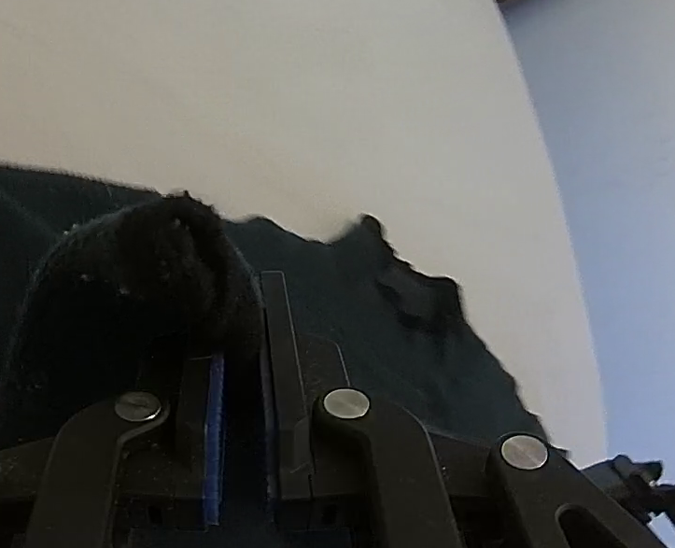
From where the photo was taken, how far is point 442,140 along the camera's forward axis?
1.867 feet

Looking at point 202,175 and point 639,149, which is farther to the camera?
point 639,149

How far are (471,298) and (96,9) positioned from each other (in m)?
0.376

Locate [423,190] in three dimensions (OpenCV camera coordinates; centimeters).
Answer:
(7.4, -6.9, 49.1)

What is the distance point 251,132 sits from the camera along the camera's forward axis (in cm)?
32.0

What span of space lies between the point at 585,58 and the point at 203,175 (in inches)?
83.05

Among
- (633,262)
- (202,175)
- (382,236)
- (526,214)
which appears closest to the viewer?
(202,175)

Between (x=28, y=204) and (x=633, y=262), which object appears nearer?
(x=28, y=204)

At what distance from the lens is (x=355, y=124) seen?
42.8 cm

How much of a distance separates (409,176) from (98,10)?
0.968ft

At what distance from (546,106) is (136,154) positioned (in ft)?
6.784

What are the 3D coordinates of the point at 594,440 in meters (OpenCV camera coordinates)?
(0.339, 0.231, 0.686)

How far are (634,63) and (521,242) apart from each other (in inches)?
62.03

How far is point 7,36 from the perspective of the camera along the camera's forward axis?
0.197 m

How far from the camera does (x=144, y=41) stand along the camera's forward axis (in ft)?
0.877

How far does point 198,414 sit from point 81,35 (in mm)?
222

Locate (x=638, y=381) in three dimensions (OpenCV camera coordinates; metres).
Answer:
(0.869, 0.348, 1.493)

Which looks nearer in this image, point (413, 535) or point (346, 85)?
point (413, 535)

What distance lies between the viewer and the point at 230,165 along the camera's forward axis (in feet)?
0.971

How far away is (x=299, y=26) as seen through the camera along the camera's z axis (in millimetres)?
407

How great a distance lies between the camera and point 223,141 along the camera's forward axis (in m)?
0.298

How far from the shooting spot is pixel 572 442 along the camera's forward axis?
61.8 centimetres

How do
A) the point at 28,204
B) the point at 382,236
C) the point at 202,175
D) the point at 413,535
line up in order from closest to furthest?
the point at 413,535 → the point at 28,204 → the point at 202,175 → the point at 382,236
